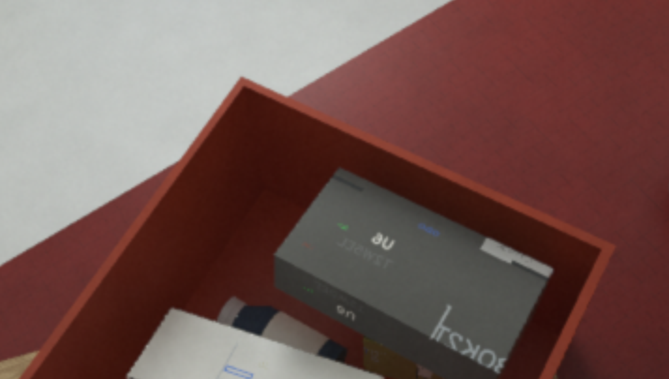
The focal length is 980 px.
In this photo, does the spot at pixel column 613, row 186 lie less than 700 millimeters from the point the shot was taken from? Return JSON.
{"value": false}
Guess how far the spot at pixel column 246, row 23 is from the lens. Use mm. Return JSON.
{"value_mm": 1986}
Of the spot at pixel column 463, row 211 and the spot at pixel column 267, row 233, which has the smaller depth? Return JSON.
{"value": "spot at pixel column 463, row 211"}
Kindly provide the distance between the spot at pixel column 246, row 23 and the spot at pixel column 446, row 327. Use mm. Return JSON.
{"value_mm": 1414}
Tell me the distance between the camera and the spot at pixel column 214, row 182. Use mm. Return JSON.
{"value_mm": 789}
At what distance from the camera does the spot at pixel column 446, row 327 appear, in mm? Return JSON.
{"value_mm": 664}
Give me the depth of the spot at pixel column 195, row 357. Use mm. Return JSON.
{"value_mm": 689}
I'd like to know the distance between the spot at pixel column 463, row 211 and the spot at pixel column 267, row 233. Use mm. Return JSON.
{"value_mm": 213}
